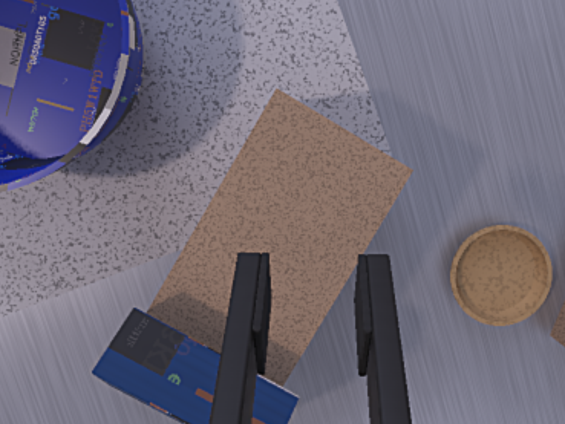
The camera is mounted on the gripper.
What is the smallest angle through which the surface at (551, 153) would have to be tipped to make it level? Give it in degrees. 0 deg
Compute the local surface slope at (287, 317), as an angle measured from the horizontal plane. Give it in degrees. 0 deg
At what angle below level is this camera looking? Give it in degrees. 82 deg
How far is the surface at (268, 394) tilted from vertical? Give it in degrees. 59 deg
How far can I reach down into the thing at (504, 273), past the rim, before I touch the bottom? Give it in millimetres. 7 millimetres
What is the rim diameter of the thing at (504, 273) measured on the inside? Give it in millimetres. 47 millimetres
